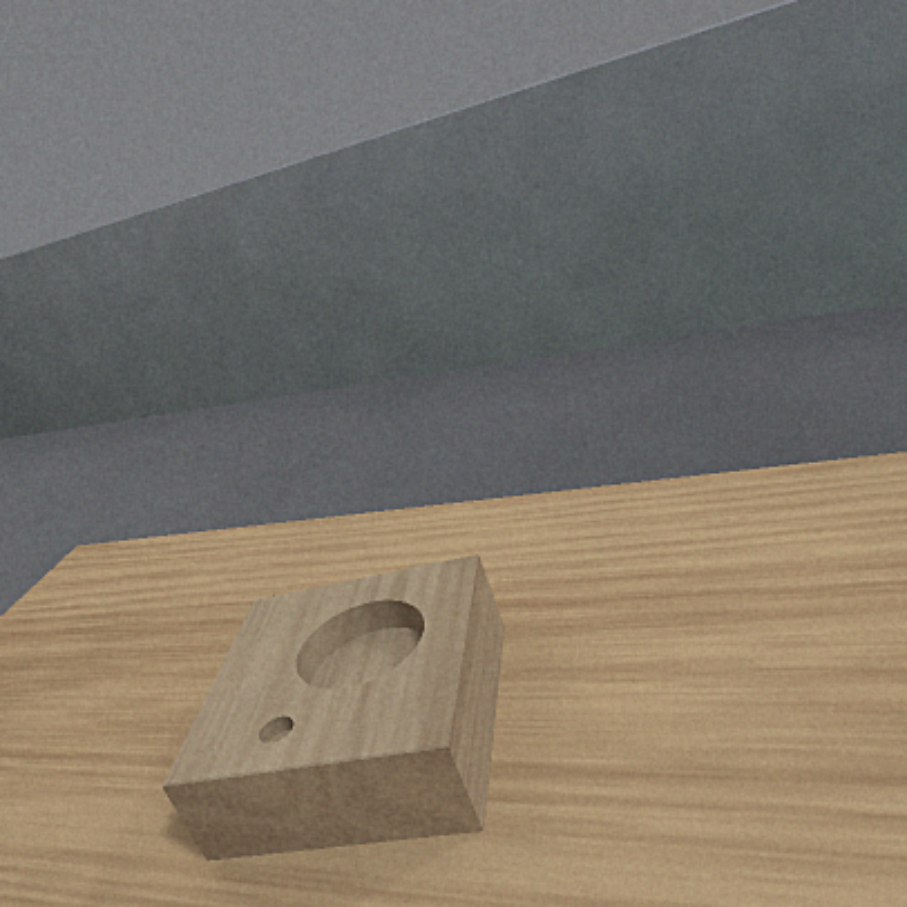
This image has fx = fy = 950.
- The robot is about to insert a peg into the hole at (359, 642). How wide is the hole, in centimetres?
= 3.9
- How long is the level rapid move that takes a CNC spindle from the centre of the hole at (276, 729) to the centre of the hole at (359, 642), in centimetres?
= 3.6
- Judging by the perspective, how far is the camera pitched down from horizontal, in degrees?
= 24
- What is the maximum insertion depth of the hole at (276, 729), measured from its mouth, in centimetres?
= 0.5
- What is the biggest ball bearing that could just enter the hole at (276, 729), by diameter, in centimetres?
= 1.0
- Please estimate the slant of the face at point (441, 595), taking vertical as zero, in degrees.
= 90
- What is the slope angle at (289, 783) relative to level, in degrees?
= 90
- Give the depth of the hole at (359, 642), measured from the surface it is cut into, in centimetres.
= 1.0
